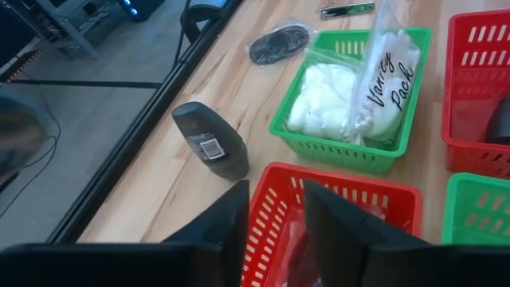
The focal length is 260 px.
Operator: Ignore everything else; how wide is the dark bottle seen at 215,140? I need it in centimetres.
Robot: About 4.1 cm.
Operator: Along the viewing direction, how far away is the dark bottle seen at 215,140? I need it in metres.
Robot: About 0.232 m.
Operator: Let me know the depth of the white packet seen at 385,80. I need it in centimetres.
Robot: About 20.2 cm.
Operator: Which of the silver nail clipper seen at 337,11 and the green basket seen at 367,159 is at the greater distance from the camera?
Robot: The silver nail clipper.
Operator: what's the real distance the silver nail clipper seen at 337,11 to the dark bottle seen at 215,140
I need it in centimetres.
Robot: About 32.2 cm.
